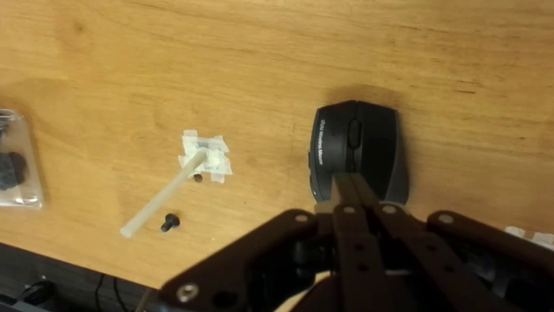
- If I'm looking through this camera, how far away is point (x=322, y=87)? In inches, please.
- ~9.6 inches.
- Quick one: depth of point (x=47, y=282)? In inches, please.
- ~68.2 inches.
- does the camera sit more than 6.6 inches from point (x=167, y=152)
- Yes.
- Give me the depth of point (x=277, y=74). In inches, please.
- ~9.8 inches.
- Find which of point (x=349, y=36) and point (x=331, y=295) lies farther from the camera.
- Point (x=349, y=36).
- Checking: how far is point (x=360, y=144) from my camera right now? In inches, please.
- ~8.9 inches.
